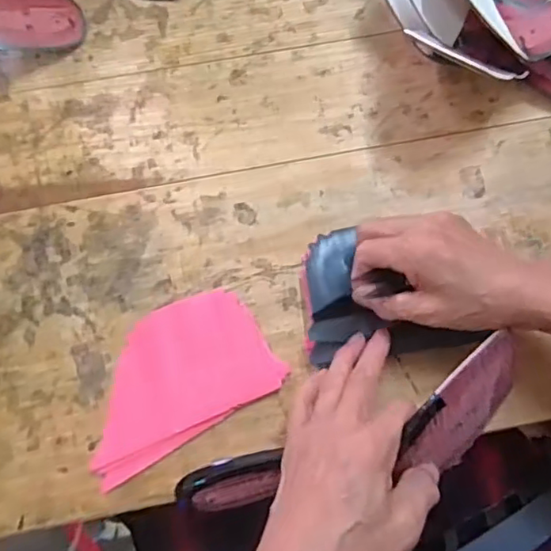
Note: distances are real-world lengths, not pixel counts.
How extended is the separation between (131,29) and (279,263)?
280 millimetres

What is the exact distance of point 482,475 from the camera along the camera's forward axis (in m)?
0.493

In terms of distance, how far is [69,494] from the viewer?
432mm

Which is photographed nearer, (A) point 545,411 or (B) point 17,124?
(A) point 545,411

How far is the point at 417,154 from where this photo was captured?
0.472m

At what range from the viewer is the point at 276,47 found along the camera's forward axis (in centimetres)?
52.1

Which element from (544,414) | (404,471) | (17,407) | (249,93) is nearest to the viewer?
(404,471)

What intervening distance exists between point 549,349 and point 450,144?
185mm

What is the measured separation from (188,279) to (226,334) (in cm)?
5.5

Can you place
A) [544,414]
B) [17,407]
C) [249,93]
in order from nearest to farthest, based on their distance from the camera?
[544,414] < [17,407] < [249,93]

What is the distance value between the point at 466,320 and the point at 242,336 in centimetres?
16.7

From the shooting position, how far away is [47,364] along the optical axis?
0.462 metres

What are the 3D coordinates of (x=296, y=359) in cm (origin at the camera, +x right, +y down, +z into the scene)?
(1.8, 5.9, 43.7)

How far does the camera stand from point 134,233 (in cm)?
48.1

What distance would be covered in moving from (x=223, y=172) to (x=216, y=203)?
0.029m

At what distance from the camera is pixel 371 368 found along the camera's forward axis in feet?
1.281

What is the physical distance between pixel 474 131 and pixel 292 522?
337 mm

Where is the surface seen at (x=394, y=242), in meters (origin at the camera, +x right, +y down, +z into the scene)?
(0.081, -0.024, 0.376)

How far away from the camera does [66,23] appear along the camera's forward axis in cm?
53.6

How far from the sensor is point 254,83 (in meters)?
0.512

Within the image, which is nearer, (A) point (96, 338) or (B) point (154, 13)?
(A) point (96, 338)

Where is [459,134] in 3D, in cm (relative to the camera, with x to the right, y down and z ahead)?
(16.3, -12.5, 47.5)
